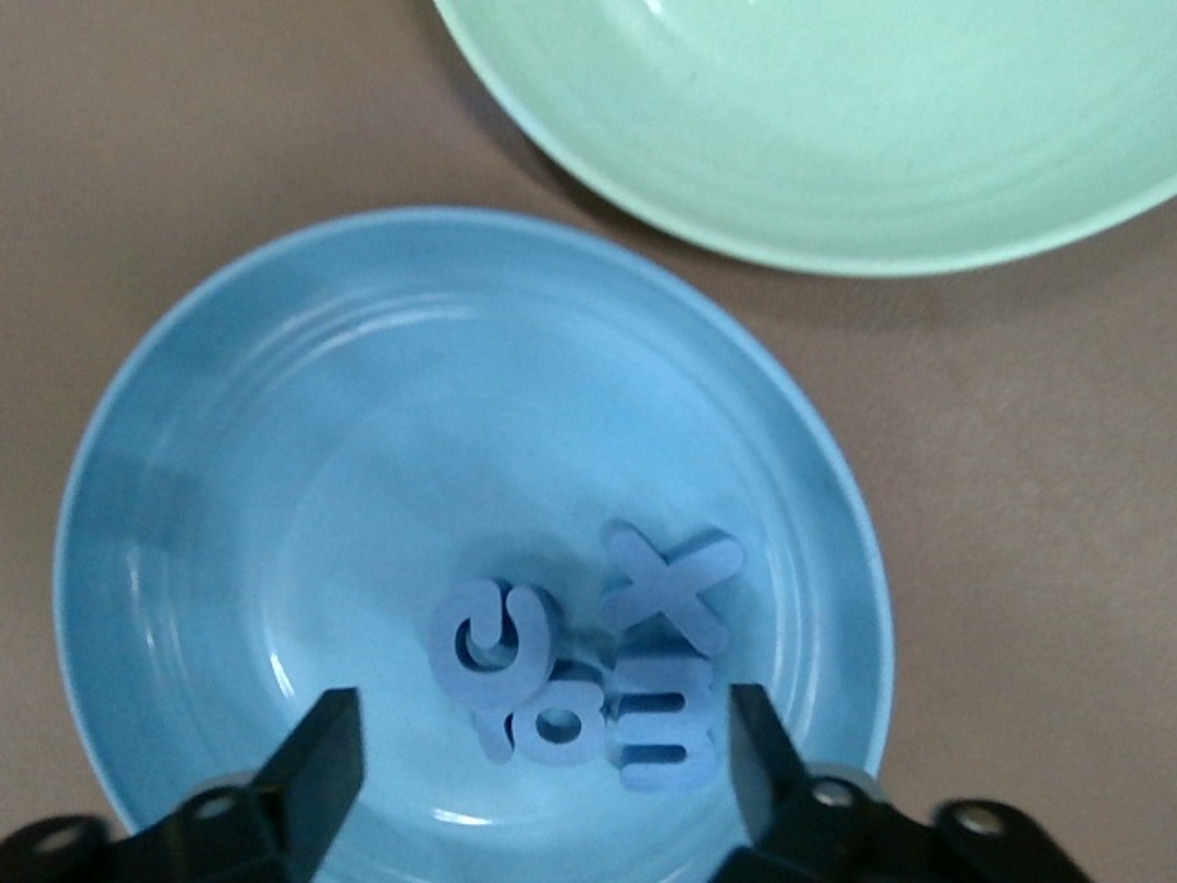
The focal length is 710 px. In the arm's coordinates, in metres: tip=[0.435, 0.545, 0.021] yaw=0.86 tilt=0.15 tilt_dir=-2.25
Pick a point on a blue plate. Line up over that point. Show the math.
Blue plate: pixel (411, 403)
Going straight down, the gripper lands at: (552, 686)
Gap right in the picture ≈ -0.037 m
Gap up in the picture ≈ 0.069 m
Picture right, in the arm's axes = (cos(yaw), sin(yaw)) = (cos(0.86), sin(0.86)) = (0.652, 0.758)
Picture up, in the arm's axes = (-sin(yaw), cos(yaw)) = (-0.758, 0.652)
Move = gap right × picture right + gap up × picture up = -0.037 × (0.652, 0.758) + 0.069 × (-0.758, 0.652) = (-0.076, 0.017) m
Target = tip + move = (0.435, 0.545) + (-0.076, 0.017) = (0.359, 0.562) m
Length of the move = √((-0.076)² + 0.017²) = 0.078 m
Already lined up (within 0.02 m)? 0.078 ≥ 0.02, so no
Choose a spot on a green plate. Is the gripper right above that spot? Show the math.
Green plate: pixel (835, 137)
Going straight down, the gripper lands at: (552, 686)
Gap right in the picture ≈ 0.064 m
Gap up in the picture ≈ 0.126 m
Picture right, in the arm's axes = (cos(yaw), sin(yaw)) = (cos(0.86), sin(0.86)) = (0.652, 0.758)
Picture up, in the arm's axes = (-sin(yaw), cos(yaw)) = (-0.758, 0.652)
Move = gap right × picture right + gap up × picture up = 0.064 × (0.652, 0.758) + 0.126 × (-0.758, 0.652) = (-0.054, 0.131) m
Target = tip + move = (0.435, 0.545) + (-0.054, 0.131) = (0.381, 0.676) m
Length of the move = √((-0.054)² + 0.131²) = 0.142 m
Lined up (within 0.02 m)? 0.142 ≥ 0.02, so no
